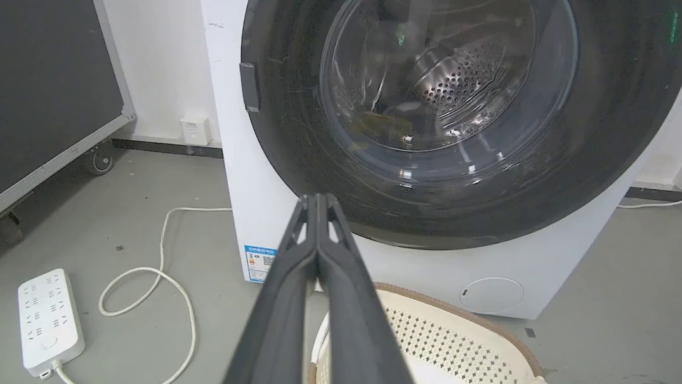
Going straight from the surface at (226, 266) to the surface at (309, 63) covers 54.1 cm.
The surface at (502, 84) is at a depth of 42.1 cm.
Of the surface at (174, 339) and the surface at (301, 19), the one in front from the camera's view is the surface at (301, 19).
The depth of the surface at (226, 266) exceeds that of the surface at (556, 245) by 21.4 cm.
